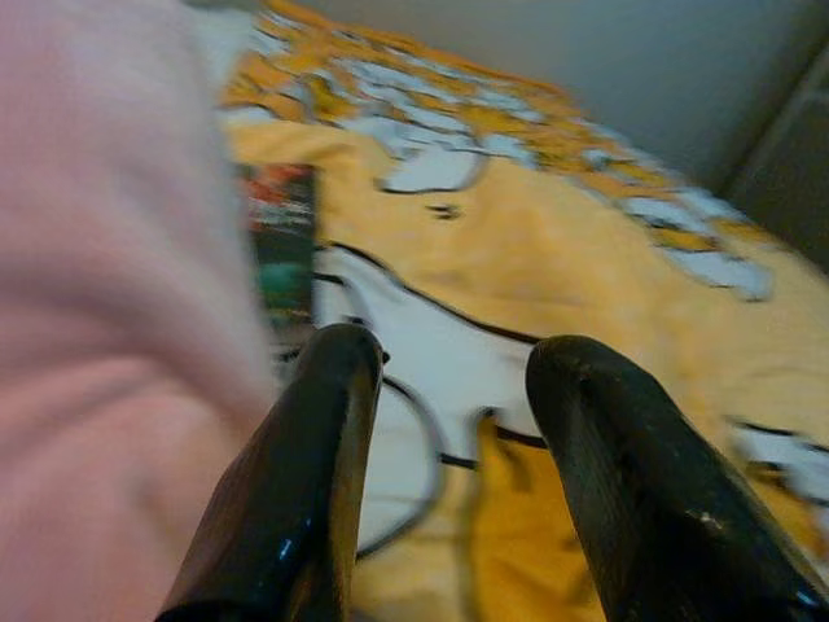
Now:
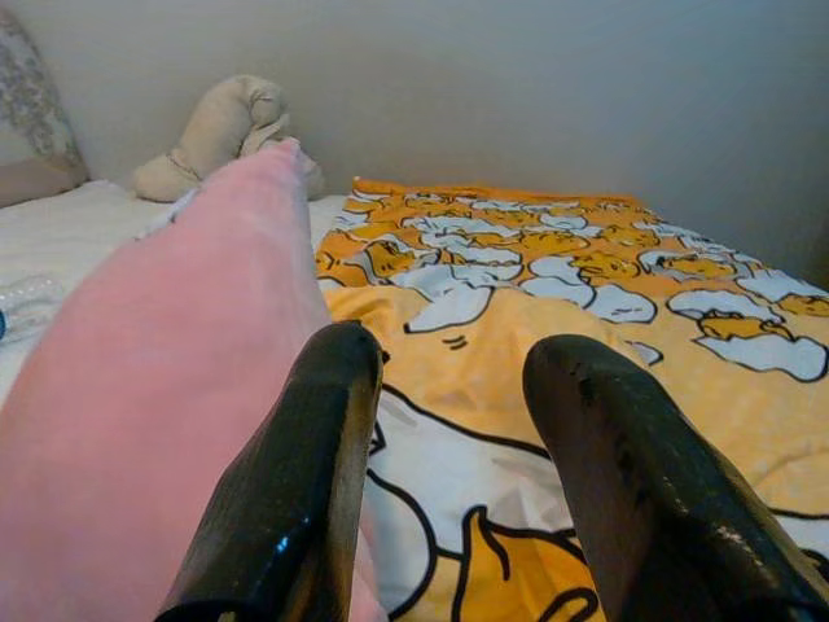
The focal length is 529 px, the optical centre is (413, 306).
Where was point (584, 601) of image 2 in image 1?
hidden
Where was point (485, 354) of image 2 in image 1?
[487, 231]
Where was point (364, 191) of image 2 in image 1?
[278, 12]
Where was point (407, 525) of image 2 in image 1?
[408, 425]
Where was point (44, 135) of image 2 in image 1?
out of view
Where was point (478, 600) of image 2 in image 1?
[495, 514]
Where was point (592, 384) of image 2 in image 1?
on the gripper
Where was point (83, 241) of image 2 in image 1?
out of view
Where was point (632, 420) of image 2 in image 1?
on the gripper
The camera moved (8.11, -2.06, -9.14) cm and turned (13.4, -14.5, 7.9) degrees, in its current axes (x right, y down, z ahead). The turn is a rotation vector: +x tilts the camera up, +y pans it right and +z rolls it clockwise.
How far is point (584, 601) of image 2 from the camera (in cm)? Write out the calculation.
Same point in image 1: hidden, so can't triangulate
Estimated depth ≈ 27.0 cm
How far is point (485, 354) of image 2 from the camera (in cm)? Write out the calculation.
Same point in image 1: (487, 231)
Lens distortion: small
Without the rotation = (487, 231) rotated by (-13.4, 14.5, -7.9) degrees = (627, 335)
Disparity in x = 627 - 485 = 142 px
Pixels from centre = 627 - 413 = 214 px
Depth = (focal length * move right - pixels from centre * move ahead) / disparity = (529 * 8.11 - 214 * (-9.14)) / 142 = (4290.19 - (-1955.96)) / 142 = 6246.15 / 142 = 44.0 cm
